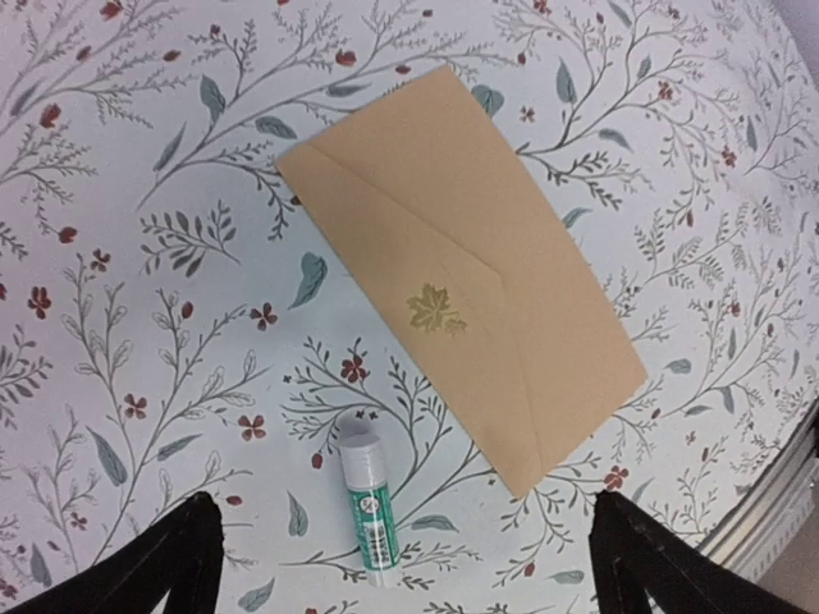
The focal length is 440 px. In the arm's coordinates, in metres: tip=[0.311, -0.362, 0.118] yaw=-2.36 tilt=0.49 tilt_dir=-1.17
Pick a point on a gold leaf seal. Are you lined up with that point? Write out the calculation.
Gold leaf seal: pixel (435, 311)
Going straight down, the gripper lands at: (360, 410)
Offset right in the image ≈ 0.037 m
Offset up in the image ≈ 0.048 m
Image right, in the arm's axes = (cos(yaw), sin(yaw)) = (cos(-2.36), sin(-2.36)) = (-0.710, -0.704)
Image up, in the arm's axes = (-sin(yaw), cos(yaw)) = (0.704, -0.710)
Move = offset right × image right + offset up × image up = 0.037 × (-0.710, -0.704) + 0.048 × (0.704, -0.710) = (0.008, -0.060) m
Target = tip + move = (0.311, -0.362) + (0.008, -0.060) = (0.319, -0.422) m
Distance to move = √(0.008² + (-0.060)²) = 0.061 m
Lined up (within 0.02 m)? 0.061 ≥ 0.02, so no
